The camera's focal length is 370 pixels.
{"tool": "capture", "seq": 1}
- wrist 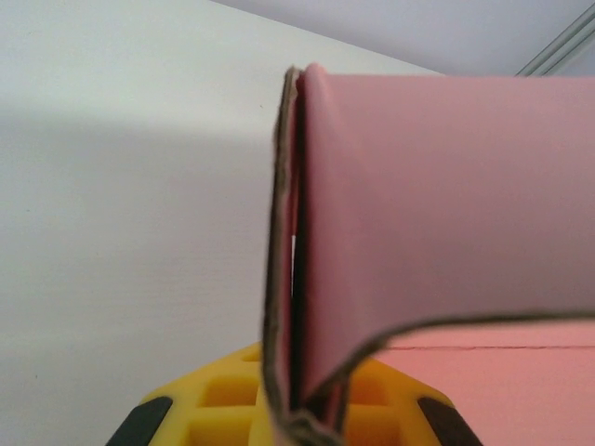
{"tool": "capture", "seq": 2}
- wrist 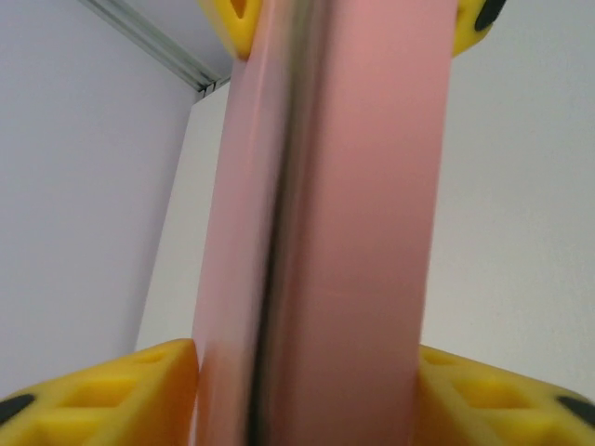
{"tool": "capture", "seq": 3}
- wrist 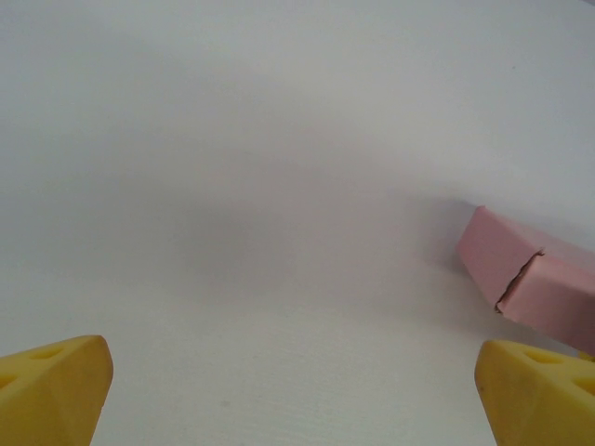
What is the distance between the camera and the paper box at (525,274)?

19.4 cm

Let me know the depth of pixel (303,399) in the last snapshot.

23.3 cm

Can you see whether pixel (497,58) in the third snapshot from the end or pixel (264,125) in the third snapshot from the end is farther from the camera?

pixel (497,58) in the third snapshot from the end

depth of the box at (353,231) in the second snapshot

6.5 cm

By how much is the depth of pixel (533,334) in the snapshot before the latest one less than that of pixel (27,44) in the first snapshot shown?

4.8 cm

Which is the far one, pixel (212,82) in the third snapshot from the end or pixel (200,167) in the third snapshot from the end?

pixel (212,82) in the third snapshot from the end

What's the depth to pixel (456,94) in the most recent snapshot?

35.3 cm

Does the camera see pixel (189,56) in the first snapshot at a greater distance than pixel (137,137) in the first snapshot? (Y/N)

Y

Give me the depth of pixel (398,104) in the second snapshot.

7.0 cm

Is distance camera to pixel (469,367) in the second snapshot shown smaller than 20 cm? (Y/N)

Y

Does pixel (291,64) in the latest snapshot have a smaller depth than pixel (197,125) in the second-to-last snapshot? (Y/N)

Y

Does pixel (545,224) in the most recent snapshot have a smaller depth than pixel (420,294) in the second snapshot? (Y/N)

N

